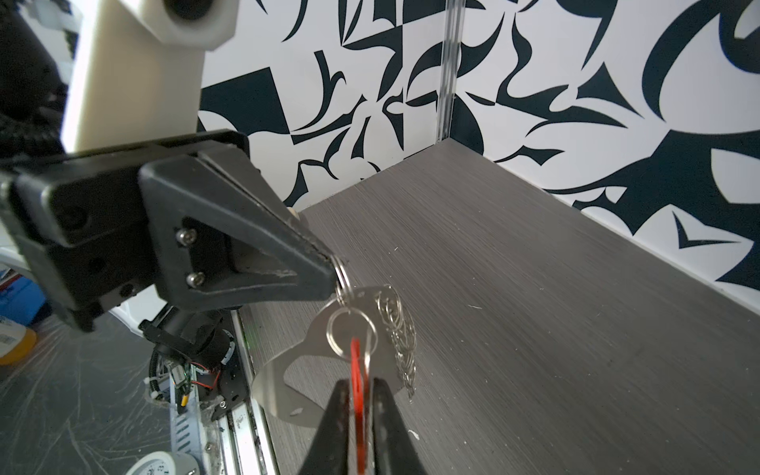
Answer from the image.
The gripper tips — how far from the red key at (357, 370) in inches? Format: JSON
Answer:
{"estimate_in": 0.3}
